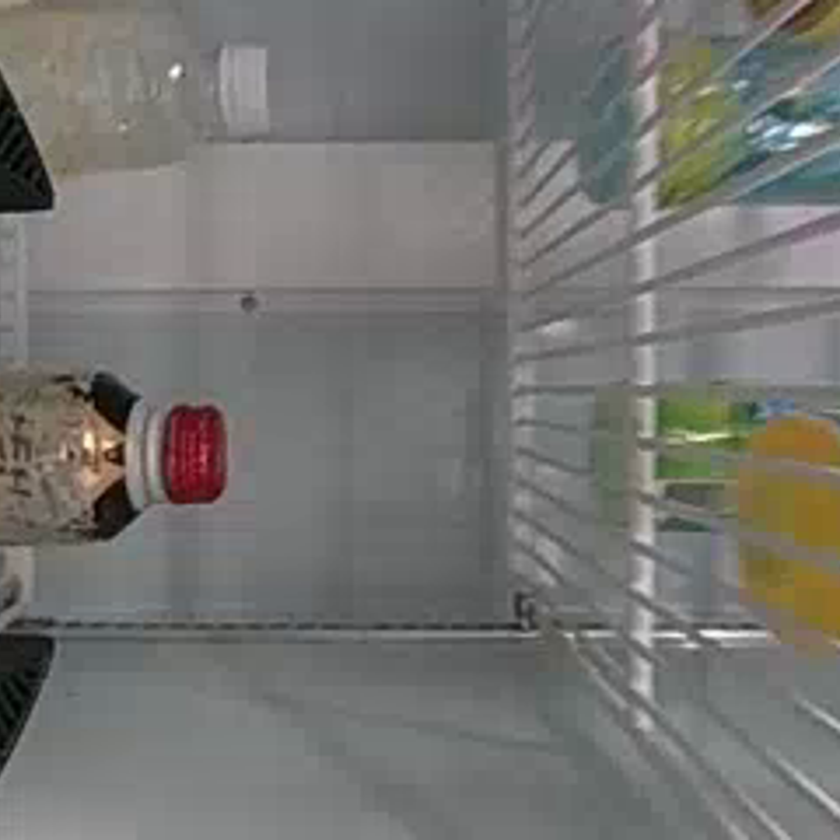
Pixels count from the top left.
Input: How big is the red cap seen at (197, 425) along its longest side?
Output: 34 mm
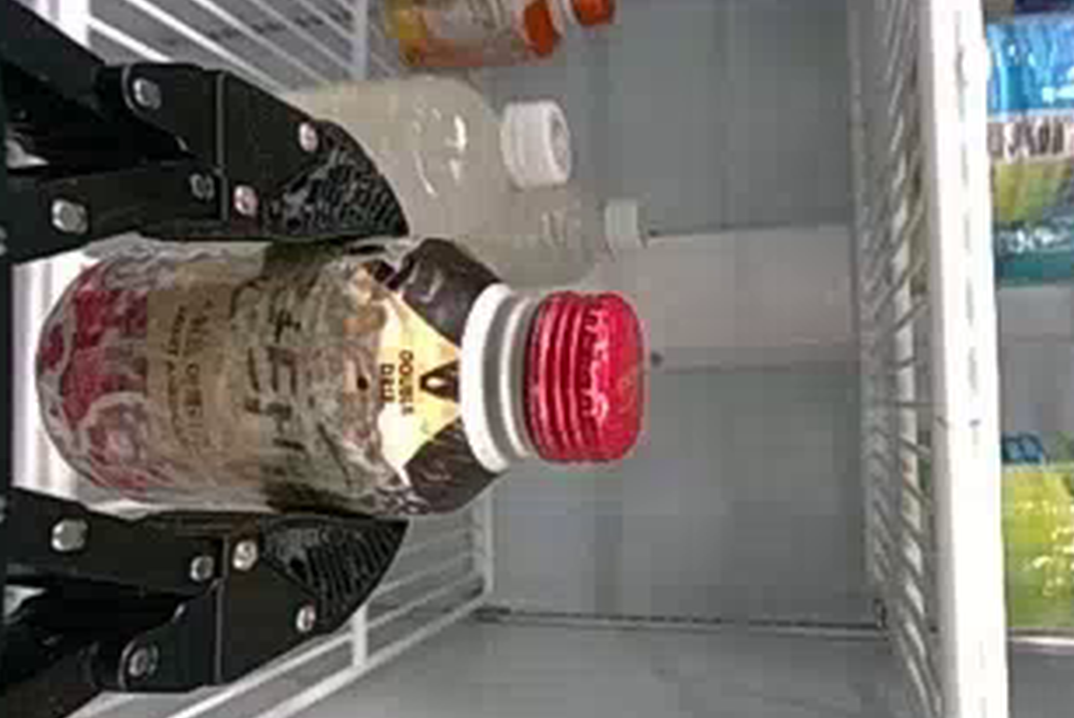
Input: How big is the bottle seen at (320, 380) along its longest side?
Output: 140 mm
